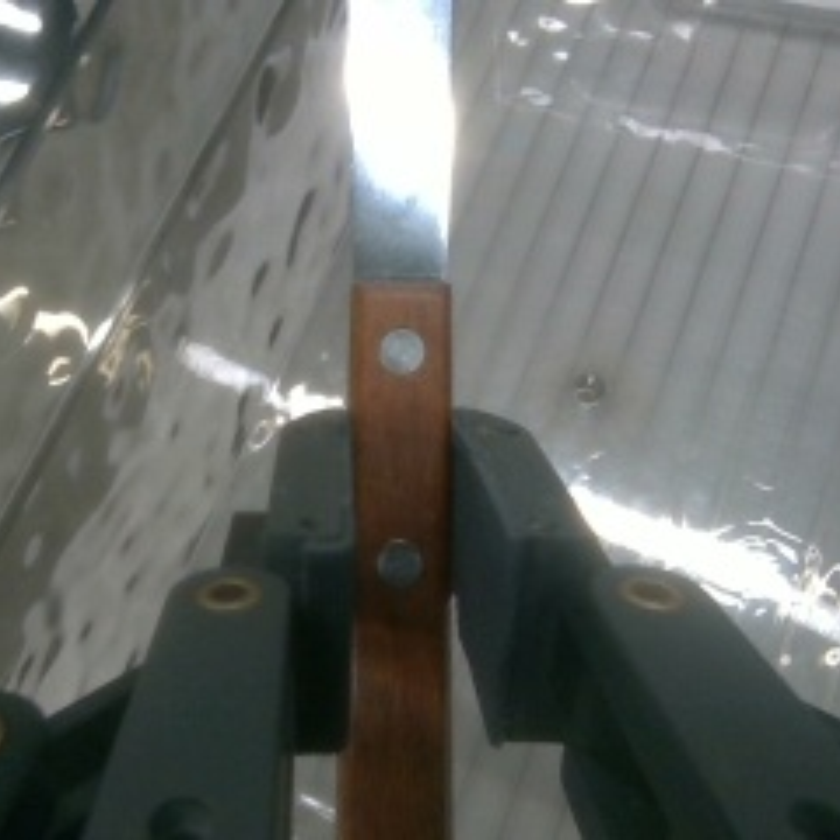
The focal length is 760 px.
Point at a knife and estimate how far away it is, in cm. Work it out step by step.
Pixel: (397, 68)
Opposite edges: (353, 419), (451, 420)
Apparent span = √((451 - 353)² + (420 - 419)²) = 98 px
Actual span ≈ 1.1 cm
Depth = focal length × actual span / apparent span = 760 × 1.1 / 98 = 8.5 cm
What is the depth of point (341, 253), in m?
0.205
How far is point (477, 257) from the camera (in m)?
0.201
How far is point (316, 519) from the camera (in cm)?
6.9
